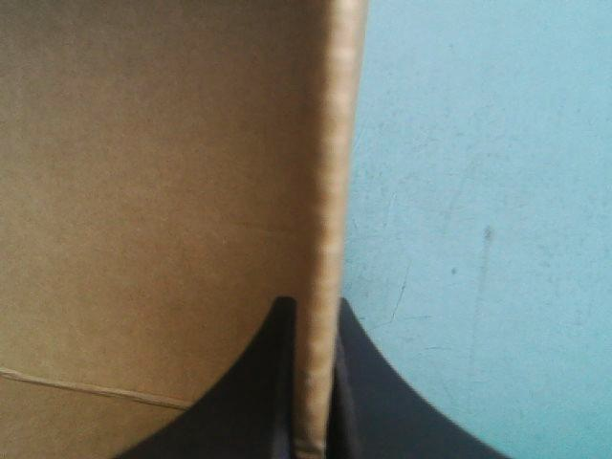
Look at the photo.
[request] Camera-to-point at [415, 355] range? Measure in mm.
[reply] 325 mm
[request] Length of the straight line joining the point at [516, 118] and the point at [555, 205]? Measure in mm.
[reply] 69 mm
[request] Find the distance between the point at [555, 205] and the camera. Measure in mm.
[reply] 341 mm
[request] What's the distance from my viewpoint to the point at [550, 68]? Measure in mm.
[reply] 355 mm
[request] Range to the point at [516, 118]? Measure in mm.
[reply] 349 mm
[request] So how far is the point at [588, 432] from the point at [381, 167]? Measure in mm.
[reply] 227 mm
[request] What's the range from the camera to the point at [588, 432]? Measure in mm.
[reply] 320 mm
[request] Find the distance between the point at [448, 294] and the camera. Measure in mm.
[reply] 331 mm
